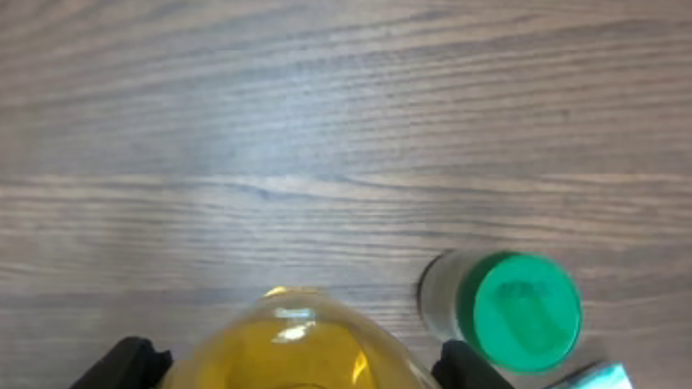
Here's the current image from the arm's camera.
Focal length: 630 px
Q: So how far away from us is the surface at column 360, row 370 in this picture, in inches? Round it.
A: approximately 3in
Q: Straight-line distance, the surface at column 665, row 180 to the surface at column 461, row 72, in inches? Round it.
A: approximately 7in
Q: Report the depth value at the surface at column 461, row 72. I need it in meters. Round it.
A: approximately 0.46m
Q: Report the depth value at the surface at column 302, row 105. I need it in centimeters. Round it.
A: approximately 43cm
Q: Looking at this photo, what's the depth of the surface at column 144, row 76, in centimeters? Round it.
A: approximately 40cm
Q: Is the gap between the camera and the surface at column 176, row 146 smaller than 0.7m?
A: yes
